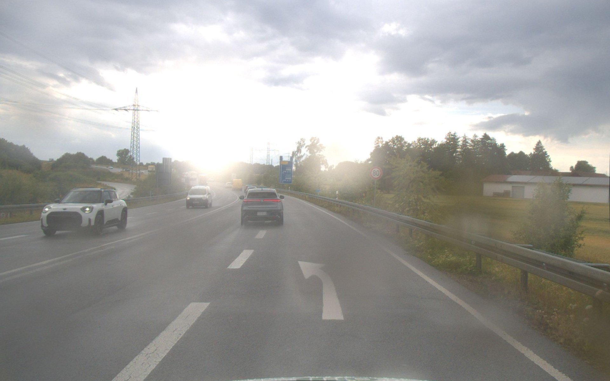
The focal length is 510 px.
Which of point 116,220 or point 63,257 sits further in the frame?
point 116,220

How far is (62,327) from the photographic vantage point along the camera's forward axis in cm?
569

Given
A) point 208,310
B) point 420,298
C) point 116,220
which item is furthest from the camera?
point 116,220

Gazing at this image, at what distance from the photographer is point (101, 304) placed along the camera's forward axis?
264 inches

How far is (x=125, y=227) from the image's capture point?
1998cm

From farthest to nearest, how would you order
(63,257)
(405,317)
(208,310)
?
1. (63,257)
2. (208,310)
3. (405,317)

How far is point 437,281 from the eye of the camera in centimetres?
844

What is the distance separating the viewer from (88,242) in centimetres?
1460

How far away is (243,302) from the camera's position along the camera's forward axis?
686 centimetres

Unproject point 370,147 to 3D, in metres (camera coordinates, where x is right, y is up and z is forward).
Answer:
(2.89, 1.81, 24.43)

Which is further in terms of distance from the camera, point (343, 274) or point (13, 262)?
point (13, 262)

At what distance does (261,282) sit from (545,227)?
18.6 metres

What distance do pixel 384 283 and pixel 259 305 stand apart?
2466mm

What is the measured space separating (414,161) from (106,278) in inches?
1500

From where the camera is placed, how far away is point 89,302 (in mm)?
6873

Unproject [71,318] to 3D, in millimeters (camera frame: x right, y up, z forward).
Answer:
(-2836, -1487, 6101)

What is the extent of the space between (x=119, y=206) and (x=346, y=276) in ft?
41.6

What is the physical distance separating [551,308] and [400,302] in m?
1.93

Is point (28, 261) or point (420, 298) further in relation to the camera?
point (28, 261)

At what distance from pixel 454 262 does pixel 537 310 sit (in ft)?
12.1

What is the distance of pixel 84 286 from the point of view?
7912mm

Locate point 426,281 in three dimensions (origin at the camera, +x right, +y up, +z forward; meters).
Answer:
(1.92, -1.48, 8.45)

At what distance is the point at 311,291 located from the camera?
7.63 m
